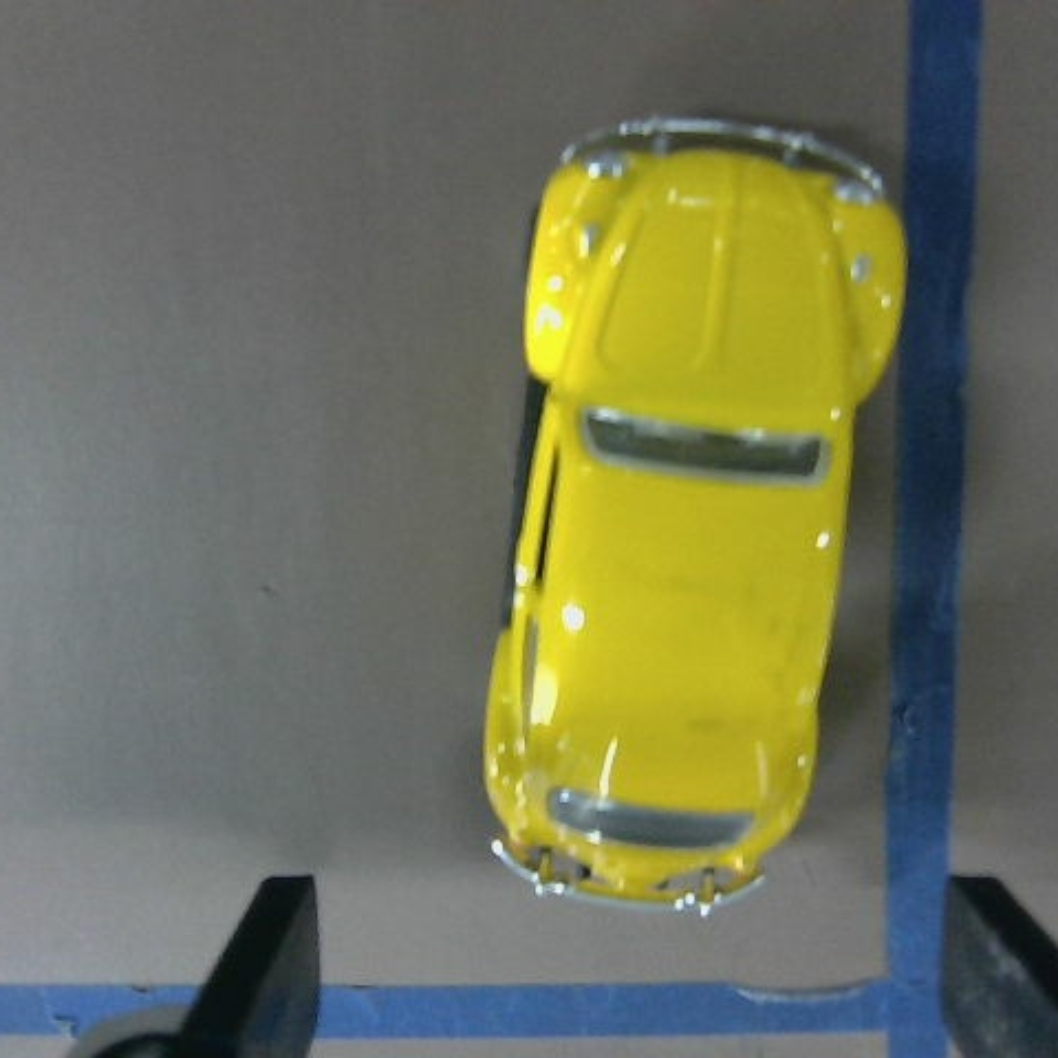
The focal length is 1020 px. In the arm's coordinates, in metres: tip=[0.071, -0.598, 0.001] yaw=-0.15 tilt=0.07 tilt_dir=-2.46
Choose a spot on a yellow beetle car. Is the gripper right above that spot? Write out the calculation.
Yellow beetle car: pixel (710, 318)
Where the gripper would land: (622, 872)
Gap right in the image ~ 0.011 m
Gap up in the image ~ 0.089 m
Image right, in the arm's axes = (cos(yaw), sin(yaw)) = (cos(-0.15), sin(-0.15)) = (0.989, -0.149)
Image up, in the arm's axes = (-sin(yaw), cos(yaw)) = (0.149, 0.989)
Move = gap right * image right + gap up * image up = 0.011 * (0.989, -0.149) + 0.089 * (0.149, 0.989) = (0.024, 0.086) m
Goal = tip + move = (0.071, -0.598) + (0.024, 0.086) = (0.095, -0.512) m
Distance to move = sqrt(0.024**2 + 0.086**2) = 0.089 m
Lined up (within 0.02 m)? 0.089 >= 0.02, so no
